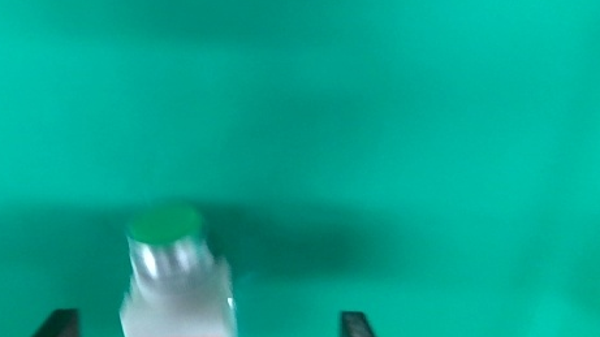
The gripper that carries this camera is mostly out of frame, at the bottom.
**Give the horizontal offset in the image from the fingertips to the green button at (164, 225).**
2 centimeters to the left.

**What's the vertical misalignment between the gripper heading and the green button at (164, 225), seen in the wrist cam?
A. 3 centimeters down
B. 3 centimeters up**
B. 3 centimeters up

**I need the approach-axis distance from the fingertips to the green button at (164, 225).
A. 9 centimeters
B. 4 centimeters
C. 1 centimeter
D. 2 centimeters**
D. 2 centimeters

